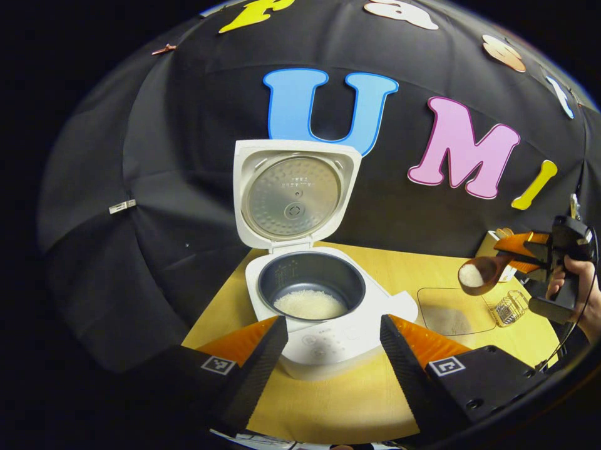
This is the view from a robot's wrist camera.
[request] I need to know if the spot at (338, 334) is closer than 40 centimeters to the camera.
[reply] Yes
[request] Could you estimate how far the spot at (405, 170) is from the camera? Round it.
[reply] 48 centimeters
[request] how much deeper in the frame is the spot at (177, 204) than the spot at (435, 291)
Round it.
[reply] 12 centimeters
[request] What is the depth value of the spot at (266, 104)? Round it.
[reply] 43 centimeters
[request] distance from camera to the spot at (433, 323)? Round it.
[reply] 37 centimeters
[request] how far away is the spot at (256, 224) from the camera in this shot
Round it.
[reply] 39 centimeters
